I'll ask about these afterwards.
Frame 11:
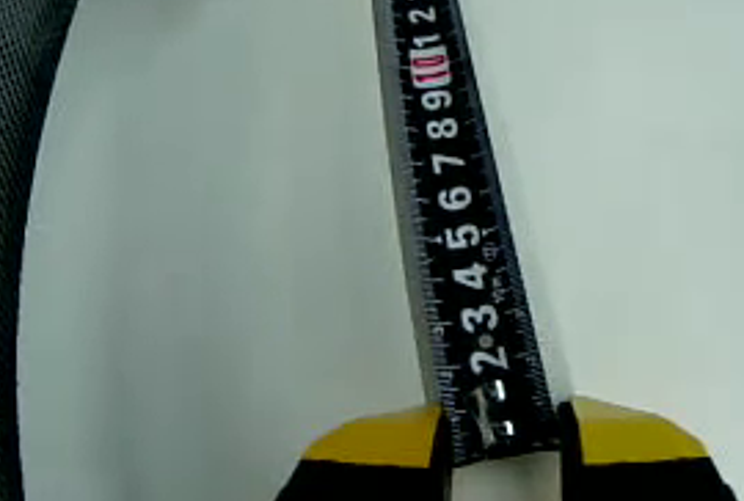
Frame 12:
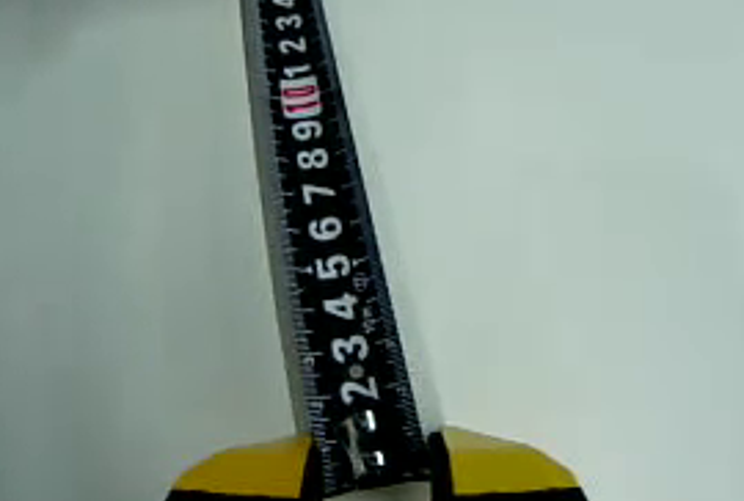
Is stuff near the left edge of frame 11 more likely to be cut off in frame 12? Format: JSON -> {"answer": "yes"}
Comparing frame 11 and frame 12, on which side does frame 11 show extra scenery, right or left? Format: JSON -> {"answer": "left"}
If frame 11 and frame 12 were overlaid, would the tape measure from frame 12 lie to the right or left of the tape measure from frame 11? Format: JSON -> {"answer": "left"}
